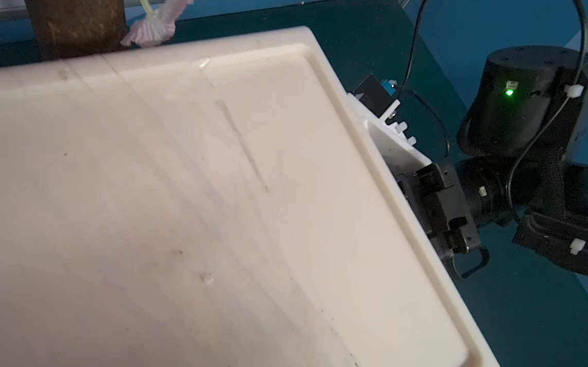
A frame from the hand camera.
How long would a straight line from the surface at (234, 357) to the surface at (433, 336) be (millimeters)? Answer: 85 millimeters
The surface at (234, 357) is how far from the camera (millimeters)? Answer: About 106 millimeters.
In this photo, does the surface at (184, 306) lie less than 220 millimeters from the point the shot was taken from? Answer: Yes.
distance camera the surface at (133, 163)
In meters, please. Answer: Maybe 0.120 meters.
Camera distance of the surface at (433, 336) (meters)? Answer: Close to 0.142 meters.
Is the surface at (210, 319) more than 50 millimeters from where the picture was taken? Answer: Yes.
